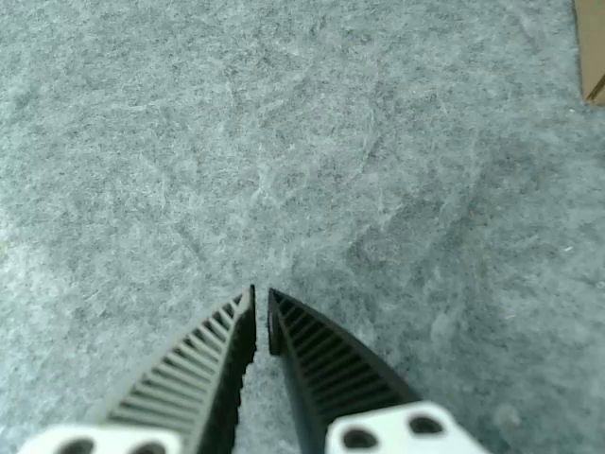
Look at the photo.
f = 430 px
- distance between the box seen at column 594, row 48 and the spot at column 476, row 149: 6.1 cm
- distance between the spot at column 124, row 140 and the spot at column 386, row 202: 12.5 cm
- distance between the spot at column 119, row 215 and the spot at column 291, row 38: 11.8 cm
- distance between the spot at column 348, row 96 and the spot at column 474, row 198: 7.2 cm
